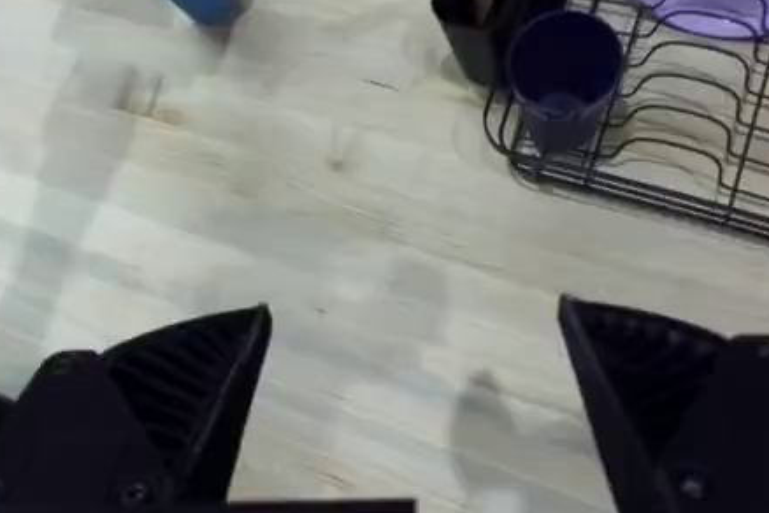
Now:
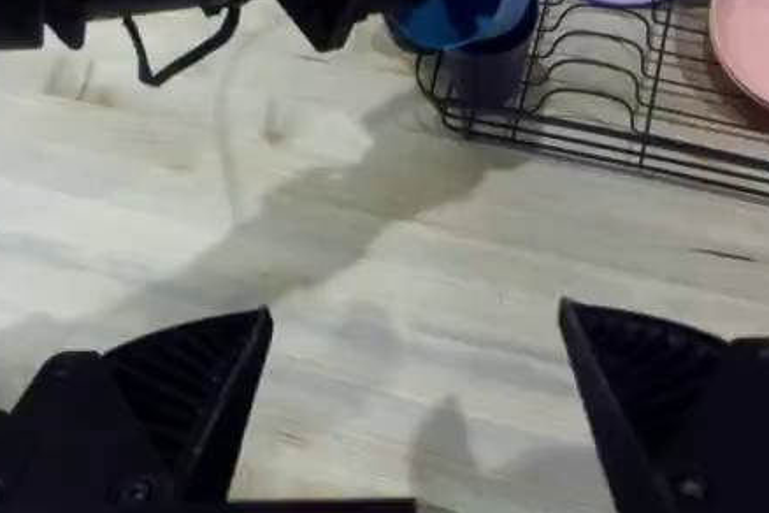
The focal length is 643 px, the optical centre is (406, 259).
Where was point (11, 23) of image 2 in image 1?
moved
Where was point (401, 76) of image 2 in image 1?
[470, 107]
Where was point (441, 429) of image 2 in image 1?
[487, 487]
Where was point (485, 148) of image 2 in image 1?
[555, 192]
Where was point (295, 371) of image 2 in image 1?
[345, 413]
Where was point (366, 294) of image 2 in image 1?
[419, 339]
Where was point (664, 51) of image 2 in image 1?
[764, 95]
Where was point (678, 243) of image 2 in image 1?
[760, 311]
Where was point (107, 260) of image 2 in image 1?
[168, 283]
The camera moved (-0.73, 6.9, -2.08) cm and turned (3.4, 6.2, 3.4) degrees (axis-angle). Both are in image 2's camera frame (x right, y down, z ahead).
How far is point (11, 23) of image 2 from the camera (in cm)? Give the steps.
Same point in image 1: it moved, so can't triangulate
Depth ≈ 22.9 cm
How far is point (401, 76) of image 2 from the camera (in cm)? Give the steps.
Same point in image 1: (470, 107)
Lens distortion: small
Without the rotation = (470, 107) rotated by (-3.4, -6.2, -3.4) degrees = (392, 146)
Parallax in y = 146 - 76 = 70 px
Pixels from centre = 146 - 259 = -113 px
Depth = (focal length × move down - pixels from centre × move ahead) / parallax = (643 × 6.9 - (-113) × (-2.08)) / 70 = (4436.7 - 235.04) / 70 = 4201.66 / 70 = 60.0 cm
